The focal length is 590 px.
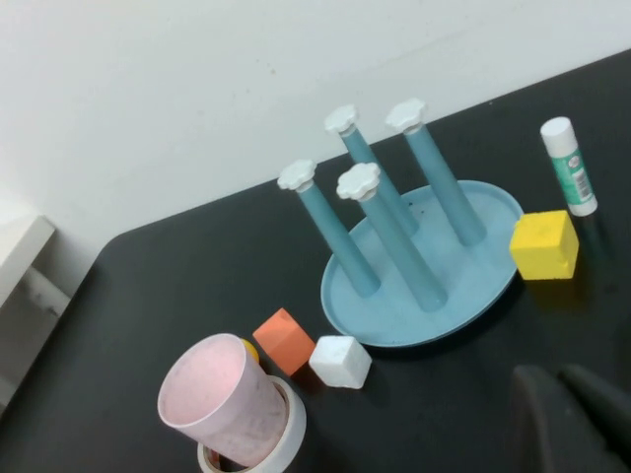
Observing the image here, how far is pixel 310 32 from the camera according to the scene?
21.78 inches

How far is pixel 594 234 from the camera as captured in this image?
0.40m

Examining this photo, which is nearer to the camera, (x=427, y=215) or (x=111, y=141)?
(x=427, y=215)

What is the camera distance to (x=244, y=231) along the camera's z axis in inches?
25.03

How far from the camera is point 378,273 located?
0.47 meters

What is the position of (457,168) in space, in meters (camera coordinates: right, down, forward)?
(0.132, -0.067, 0.524)

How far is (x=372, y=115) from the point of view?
60.7cm

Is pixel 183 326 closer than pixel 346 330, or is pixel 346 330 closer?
pixel 346 330

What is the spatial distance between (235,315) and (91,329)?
8.29 inches

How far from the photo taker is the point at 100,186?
74.6 centimetres

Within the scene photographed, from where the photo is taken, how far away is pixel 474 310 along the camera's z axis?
39.5 cm

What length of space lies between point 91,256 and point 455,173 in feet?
1.80

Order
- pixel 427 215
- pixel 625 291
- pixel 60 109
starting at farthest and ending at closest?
pixel 60 109
pixel 427 215
pixel 625 291

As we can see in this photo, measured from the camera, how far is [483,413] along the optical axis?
1.150ft

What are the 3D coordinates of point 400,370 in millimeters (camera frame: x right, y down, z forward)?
(63, 85, 403)

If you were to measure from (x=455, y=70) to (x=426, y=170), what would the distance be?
195mm

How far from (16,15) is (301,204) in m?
0.34

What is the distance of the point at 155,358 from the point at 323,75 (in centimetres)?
31.6

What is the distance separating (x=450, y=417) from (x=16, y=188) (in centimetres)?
64.7

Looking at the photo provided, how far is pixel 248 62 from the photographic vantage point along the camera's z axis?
23.06 inches

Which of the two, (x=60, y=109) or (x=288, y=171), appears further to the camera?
(x=60, y=109)

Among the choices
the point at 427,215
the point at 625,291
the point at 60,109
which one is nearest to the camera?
the point at 625,291

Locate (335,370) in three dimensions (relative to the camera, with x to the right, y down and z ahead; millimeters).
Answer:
(19, 85, 402)
